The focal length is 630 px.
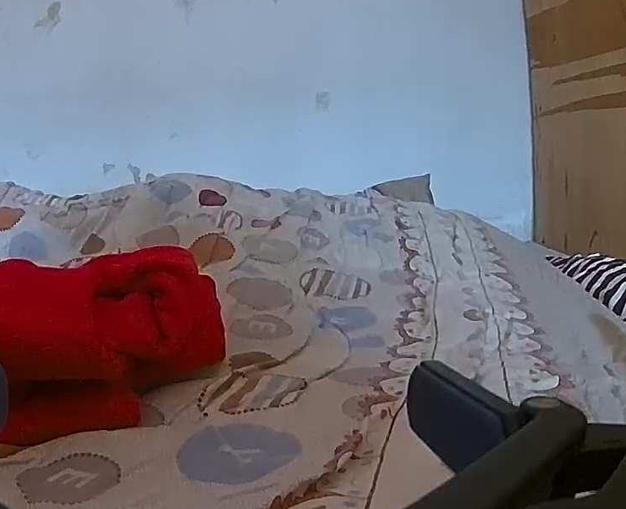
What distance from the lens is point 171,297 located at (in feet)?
1.406

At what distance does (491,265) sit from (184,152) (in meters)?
1.112

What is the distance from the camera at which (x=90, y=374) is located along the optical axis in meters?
0.354

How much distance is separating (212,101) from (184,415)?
1.378 m

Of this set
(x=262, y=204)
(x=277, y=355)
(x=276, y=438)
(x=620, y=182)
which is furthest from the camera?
(x=620, y=182)

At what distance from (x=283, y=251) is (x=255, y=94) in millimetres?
975

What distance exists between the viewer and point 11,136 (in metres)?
1.627

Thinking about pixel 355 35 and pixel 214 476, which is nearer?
pixel 214 476

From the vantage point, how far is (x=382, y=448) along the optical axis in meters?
0.304

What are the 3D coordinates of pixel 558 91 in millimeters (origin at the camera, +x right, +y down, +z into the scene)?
(642, -402, 1490)

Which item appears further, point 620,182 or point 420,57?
point 420,57

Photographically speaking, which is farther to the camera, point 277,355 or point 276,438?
point 277,355

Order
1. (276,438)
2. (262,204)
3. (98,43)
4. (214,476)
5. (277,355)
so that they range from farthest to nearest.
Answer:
(98,43) > (262,204) > (277,355) > (276,438) > (214,476)

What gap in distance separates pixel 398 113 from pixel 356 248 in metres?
0.960

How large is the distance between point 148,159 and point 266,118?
13.45 inches

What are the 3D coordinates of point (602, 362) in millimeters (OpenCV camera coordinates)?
(226, 84, 444)

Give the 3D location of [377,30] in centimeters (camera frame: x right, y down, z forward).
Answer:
(19.0, -60.3, 163.9)

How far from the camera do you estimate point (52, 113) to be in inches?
63.99

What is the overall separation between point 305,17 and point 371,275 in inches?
44.11

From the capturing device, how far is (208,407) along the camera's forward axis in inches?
15.29

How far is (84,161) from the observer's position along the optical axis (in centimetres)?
164.8

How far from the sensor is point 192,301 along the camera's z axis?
439 mm

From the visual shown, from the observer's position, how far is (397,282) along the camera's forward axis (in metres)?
0.715
